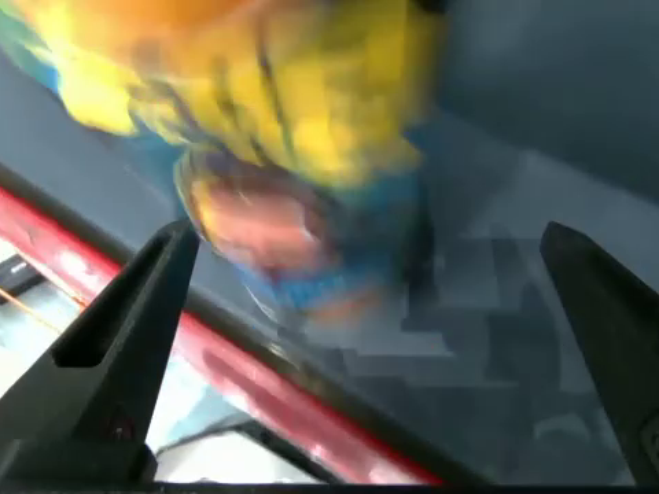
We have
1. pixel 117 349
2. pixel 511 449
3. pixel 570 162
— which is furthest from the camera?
pixel 570 162

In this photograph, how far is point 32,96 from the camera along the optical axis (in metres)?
0.237

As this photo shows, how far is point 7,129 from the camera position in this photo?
23.0 centimetres

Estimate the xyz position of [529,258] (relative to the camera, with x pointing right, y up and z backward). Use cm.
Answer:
(7.9, -0.5, -17.6)

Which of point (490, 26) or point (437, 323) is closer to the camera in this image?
point (437, 323)

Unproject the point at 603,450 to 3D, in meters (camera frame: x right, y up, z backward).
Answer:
(0.093, -0.069, -0.149)

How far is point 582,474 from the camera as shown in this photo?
0.147m

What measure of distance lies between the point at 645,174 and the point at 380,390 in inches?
5.66

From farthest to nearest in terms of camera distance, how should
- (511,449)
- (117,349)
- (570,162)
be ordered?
(570,162) → (511,449) → (117,349)

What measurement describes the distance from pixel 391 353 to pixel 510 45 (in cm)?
16.1

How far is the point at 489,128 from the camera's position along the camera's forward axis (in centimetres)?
20.1

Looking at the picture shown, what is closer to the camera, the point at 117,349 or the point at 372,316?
the point at 117,349

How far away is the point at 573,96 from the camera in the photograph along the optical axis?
0.203m

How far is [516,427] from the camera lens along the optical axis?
0.154 m

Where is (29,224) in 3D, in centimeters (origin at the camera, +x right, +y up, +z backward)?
(-13.5, 1.0, -20.5)

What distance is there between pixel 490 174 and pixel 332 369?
0.105 m

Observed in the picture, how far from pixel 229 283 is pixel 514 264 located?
0.115m

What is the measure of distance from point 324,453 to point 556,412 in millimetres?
85

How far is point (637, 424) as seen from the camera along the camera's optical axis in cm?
8.2

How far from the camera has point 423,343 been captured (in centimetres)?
16.8

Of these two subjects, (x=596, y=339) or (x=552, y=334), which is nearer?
(x=596, y=339)

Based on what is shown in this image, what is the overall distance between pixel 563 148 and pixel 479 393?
112mm

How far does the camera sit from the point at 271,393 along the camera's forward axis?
0.172m
